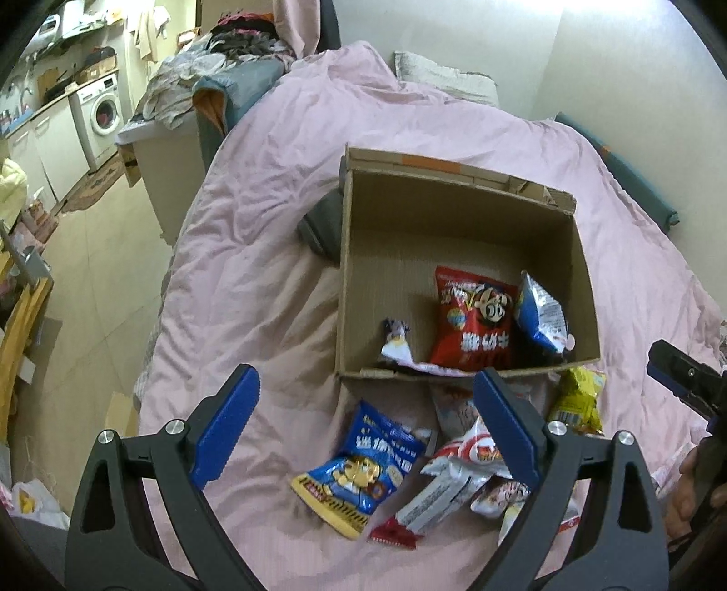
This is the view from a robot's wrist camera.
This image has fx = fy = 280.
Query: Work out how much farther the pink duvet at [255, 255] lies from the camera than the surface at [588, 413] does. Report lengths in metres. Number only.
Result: 0.118
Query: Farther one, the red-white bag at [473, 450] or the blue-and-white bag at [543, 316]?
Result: blue-and-white bag
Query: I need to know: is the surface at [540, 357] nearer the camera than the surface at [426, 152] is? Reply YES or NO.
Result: YES.
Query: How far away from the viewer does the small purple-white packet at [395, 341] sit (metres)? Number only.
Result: 0.237
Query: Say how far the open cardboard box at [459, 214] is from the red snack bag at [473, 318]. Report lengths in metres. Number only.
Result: 0.118
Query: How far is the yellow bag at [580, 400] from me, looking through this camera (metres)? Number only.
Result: 0.229
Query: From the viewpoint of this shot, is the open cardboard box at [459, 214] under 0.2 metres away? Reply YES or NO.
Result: NO.
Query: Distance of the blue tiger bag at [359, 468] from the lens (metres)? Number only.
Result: 0.187
